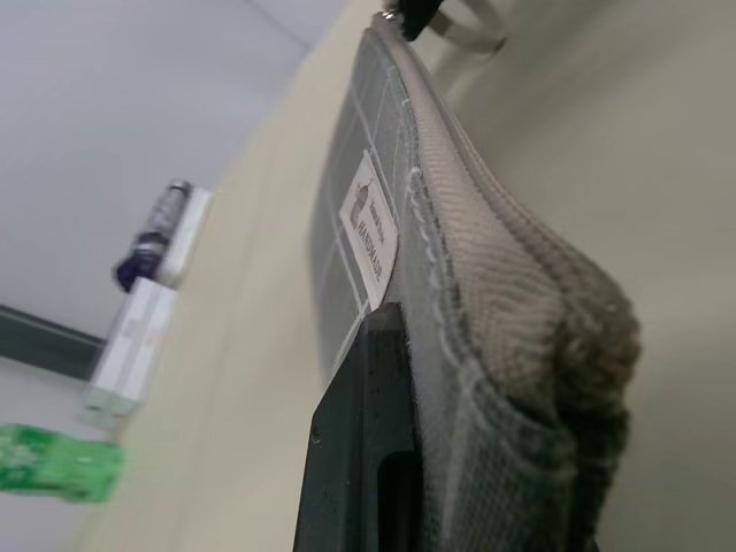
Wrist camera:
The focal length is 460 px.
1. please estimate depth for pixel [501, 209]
6.4 centimetres or so.
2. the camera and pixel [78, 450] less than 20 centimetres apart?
no
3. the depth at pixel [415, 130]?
9.4 centimetres from the camera.
